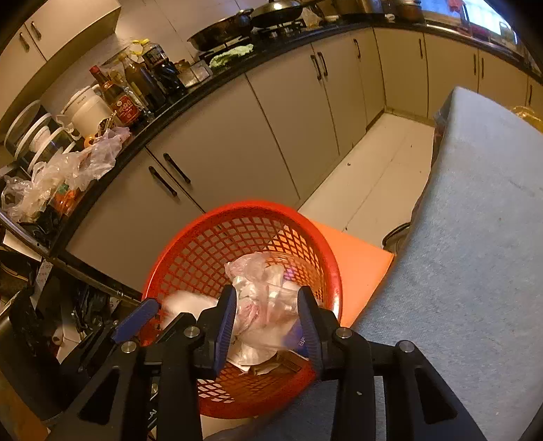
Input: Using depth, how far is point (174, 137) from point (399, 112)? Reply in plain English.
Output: Taking depth into account, point (174, 137) and point (399, 112) are 1.610 meters apart.
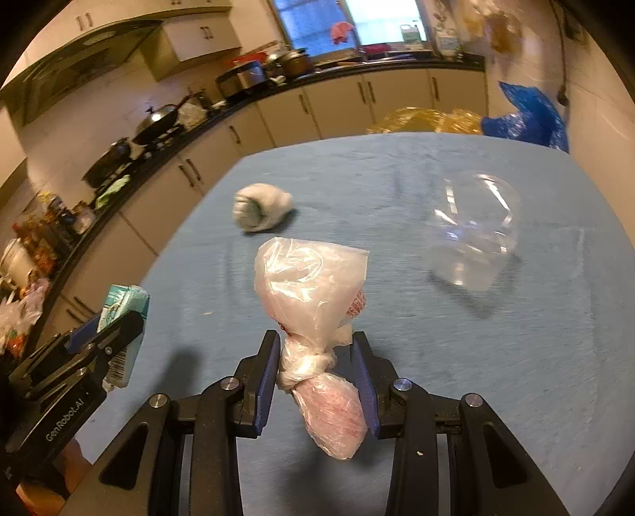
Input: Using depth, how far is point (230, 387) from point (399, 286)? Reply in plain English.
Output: Taking depth into account, point (230, 387) and point (399, 286) are 0.147 meters apart.
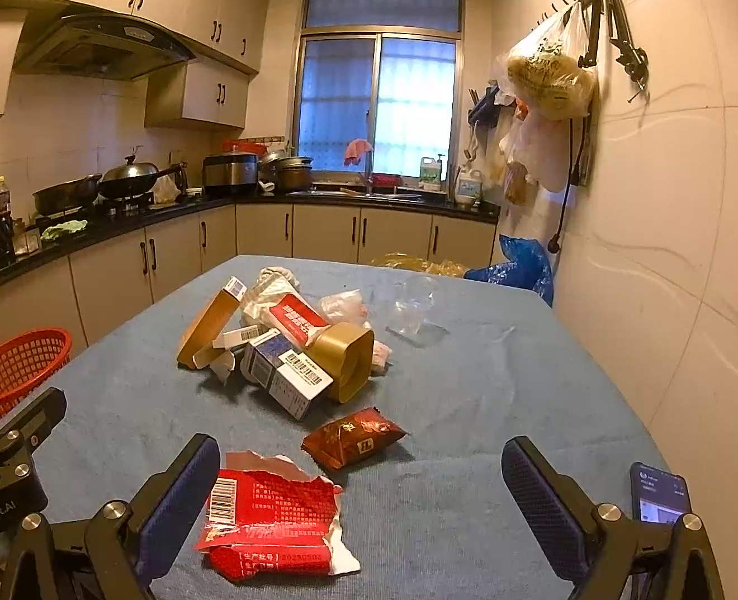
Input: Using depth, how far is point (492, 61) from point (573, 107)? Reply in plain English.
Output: Taking depth into account, point (492, 61) and point (573, 107) are 1.663 meters apart.
